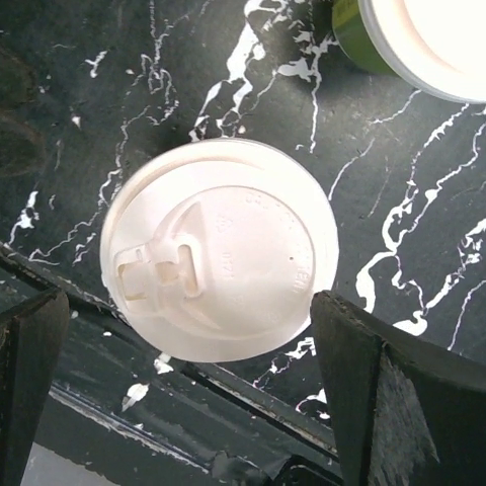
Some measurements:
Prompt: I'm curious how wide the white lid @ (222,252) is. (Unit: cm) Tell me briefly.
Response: About 8.4 cm across.

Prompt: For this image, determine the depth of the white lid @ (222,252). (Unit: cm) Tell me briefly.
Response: Roughly 15.2 cm.

